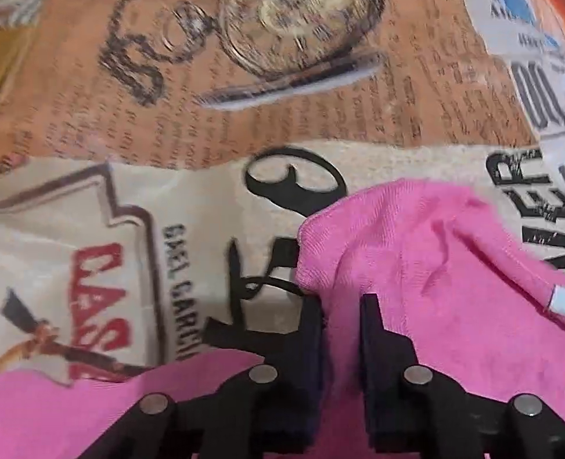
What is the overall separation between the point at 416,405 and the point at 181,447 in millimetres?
54

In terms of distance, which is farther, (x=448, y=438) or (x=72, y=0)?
(x=72, y=0)

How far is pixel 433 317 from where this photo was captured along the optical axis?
0.120 m

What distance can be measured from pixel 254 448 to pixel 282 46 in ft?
0.791

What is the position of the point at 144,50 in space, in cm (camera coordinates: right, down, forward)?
(-10.6, -12.7, 22.5)

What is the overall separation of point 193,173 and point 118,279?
3.04 inches

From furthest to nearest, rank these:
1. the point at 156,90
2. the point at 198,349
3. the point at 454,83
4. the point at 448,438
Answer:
the point at 156,90, the point at 454,83, the point at 198,349, the point at 448,438

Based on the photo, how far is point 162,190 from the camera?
0.205 metres

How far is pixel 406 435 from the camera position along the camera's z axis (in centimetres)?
6.3

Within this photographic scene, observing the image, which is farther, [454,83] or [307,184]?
[454,83]

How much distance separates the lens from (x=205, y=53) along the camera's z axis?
236mm

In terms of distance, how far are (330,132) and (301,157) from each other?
2.9 cm

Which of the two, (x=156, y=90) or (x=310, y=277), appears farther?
(x=156, y=90)

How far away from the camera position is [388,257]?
0.409 ft

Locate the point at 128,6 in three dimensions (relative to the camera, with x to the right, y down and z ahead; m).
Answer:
(-0.135, -0.178, 0.232)

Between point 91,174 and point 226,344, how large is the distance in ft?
0.437

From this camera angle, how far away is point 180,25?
9.35 inches

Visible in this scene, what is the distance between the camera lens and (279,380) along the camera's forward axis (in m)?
0.078

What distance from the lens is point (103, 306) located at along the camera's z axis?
17.2cm

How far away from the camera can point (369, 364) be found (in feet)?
0.275

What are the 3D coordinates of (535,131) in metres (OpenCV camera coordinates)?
(0.158, -0.062, 0.178)

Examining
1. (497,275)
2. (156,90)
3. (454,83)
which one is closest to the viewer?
(497,275)

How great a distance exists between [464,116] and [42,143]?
268mm
